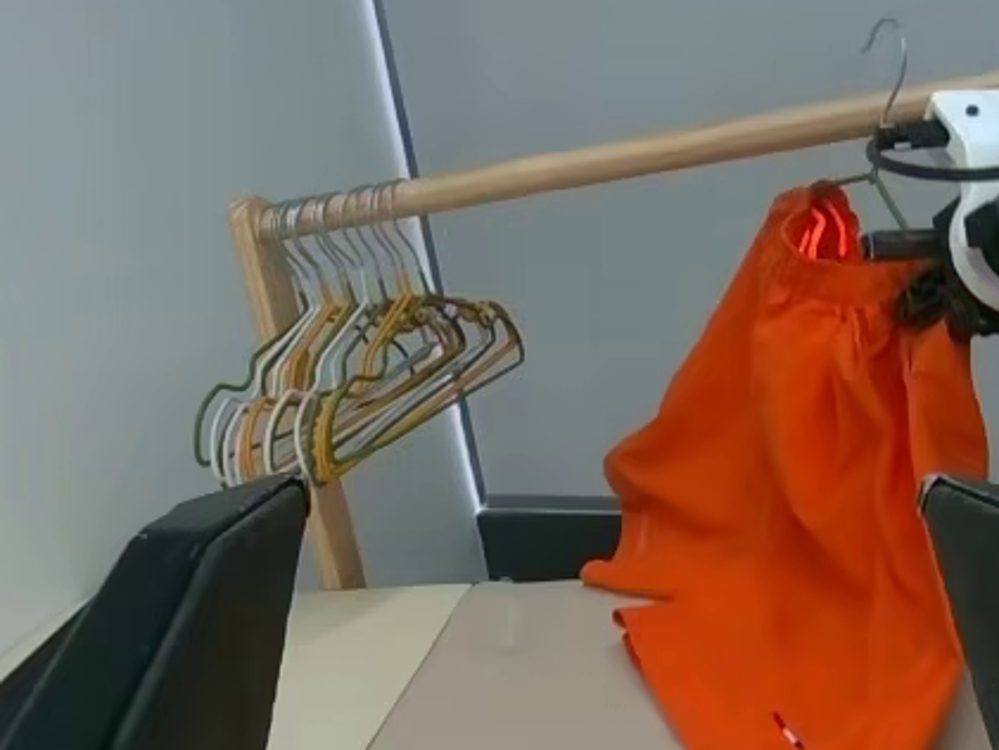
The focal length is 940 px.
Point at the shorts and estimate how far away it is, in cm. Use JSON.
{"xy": [788, 528], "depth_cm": 61.1}
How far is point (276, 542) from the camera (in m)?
0.094
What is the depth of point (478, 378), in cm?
87.4
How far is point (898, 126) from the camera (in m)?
0.472
